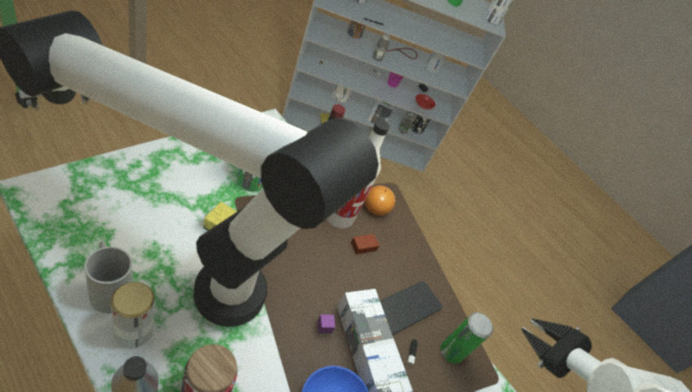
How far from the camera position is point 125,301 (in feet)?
2.655

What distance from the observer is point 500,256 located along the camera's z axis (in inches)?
96.22

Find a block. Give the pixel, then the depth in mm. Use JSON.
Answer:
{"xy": [365, 243], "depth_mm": 1164}

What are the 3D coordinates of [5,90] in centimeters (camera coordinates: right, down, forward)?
(-147.7, -45.8, 218.7)

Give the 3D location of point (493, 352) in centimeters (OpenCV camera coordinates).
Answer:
(60.5, 64.2, 207.3)

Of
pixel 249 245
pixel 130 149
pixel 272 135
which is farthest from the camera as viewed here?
pixel 130 149

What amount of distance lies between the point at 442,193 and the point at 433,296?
59.58 inches

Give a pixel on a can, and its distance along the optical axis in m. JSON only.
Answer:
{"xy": [132, 314], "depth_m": 0.800}

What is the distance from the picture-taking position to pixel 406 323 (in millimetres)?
1076

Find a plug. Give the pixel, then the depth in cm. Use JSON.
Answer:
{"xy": [412, 351], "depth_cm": 103.4}

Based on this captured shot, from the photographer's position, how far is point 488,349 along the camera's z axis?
6.804ft

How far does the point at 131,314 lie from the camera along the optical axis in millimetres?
799

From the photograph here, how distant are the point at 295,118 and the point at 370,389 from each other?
6.192 ft

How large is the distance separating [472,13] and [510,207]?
1068mm

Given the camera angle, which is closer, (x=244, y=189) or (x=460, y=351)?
(x=460, y=351)

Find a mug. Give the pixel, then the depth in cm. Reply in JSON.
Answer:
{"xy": [106, 270], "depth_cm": 92.6}

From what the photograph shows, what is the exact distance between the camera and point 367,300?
1023 millimetres

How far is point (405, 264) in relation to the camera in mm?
1192

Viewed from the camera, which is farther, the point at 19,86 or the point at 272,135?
the point at 19,86

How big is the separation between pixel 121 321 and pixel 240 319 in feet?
0.702

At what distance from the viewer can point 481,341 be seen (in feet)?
3.210
